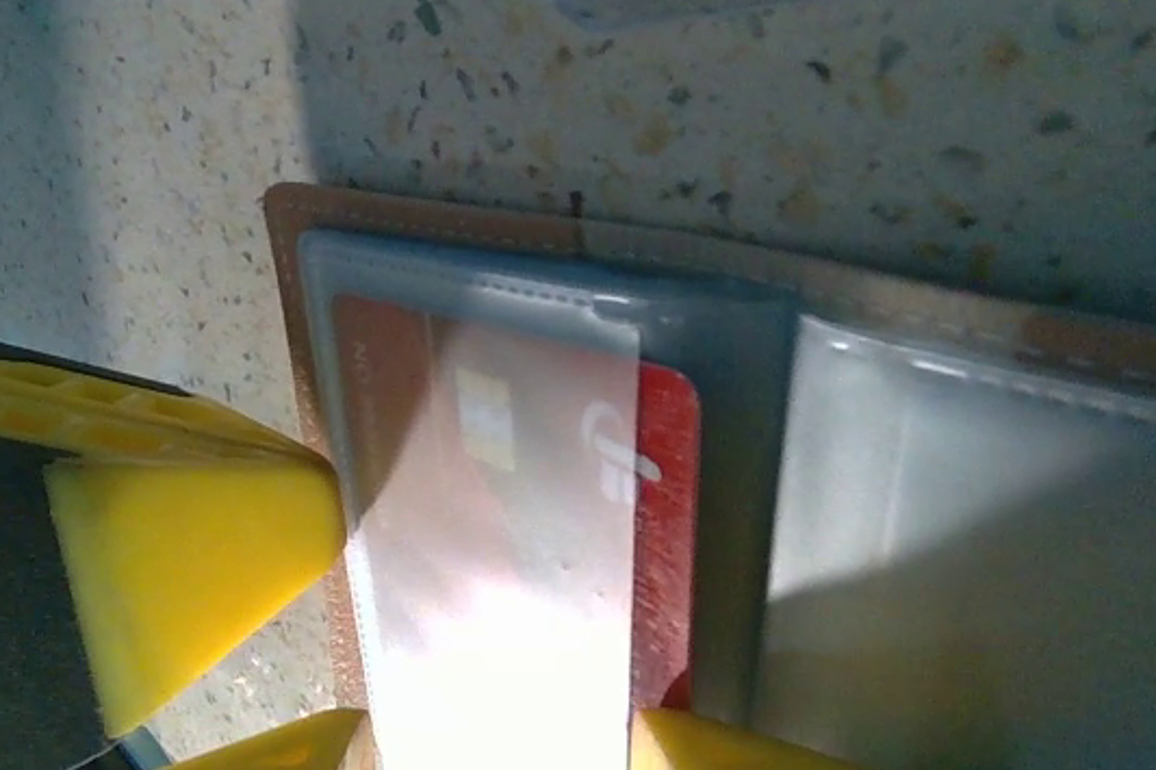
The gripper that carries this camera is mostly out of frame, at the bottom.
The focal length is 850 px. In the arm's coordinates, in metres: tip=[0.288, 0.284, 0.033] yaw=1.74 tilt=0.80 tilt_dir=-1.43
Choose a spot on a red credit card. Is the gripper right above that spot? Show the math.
Red credit card: pixel (664, 476)
Spot straight below the gripper: (579, 693)
Error right in the picture ~ 0.010 m
Error up in the picture ~ 0.033 m
Picture right, in the arm's axes = (cos(yaw), sin(yaw)) = (cos(1.74), sin(1.74)) = (-0.168, 0.986)
Picture up, in the arm's axes = (-sin(yaw), cos(yaw)) = (-0.986, -0.168)
Move = error right * picture right + error up * picture up = 0.010 * (-0.168, 0.986) + 0.033 * (-0.986, -0.168) = (-0.034, 0.004) m
New position = tip + move = (0.288, 0.284) + (-0.034, 0.004) = (0.254, 0.288) m
Distance to move = sqrt((-0.034)**2 + 0.004**2) = 0.034 m
Lined up (within 0.02 m)? 0.034 >= 0.02, so no
